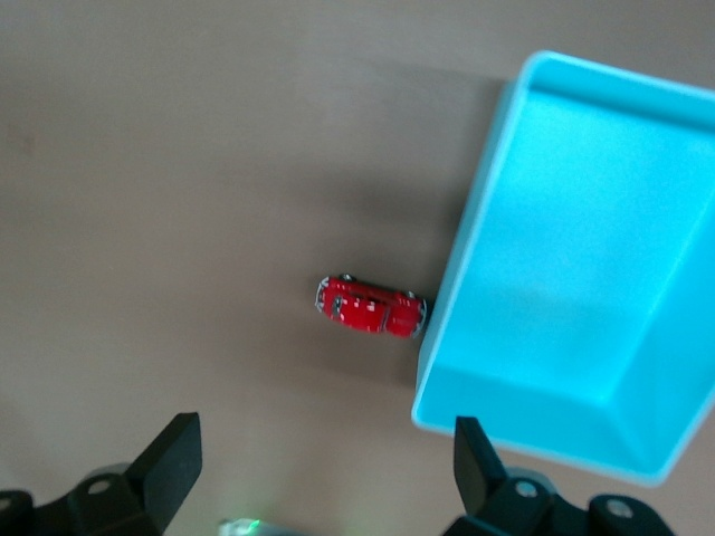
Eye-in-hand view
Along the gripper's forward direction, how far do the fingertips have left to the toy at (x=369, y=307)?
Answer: Roughly 27 cm.
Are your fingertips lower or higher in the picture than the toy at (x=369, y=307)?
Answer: The fingertips are lower in the picture.
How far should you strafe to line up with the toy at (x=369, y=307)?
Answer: It comes to 2 cm right.
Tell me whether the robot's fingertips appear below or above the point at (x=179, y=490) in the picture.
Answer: In the picture, the robot's fingertips are above the point at (x=179, y=490).
